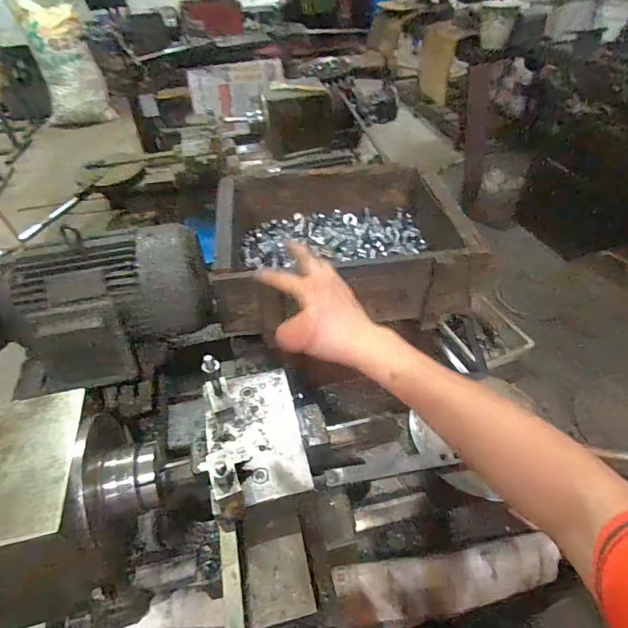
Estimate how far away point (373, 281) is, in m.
0.70
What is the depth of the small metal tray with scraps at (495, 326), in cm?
87.4
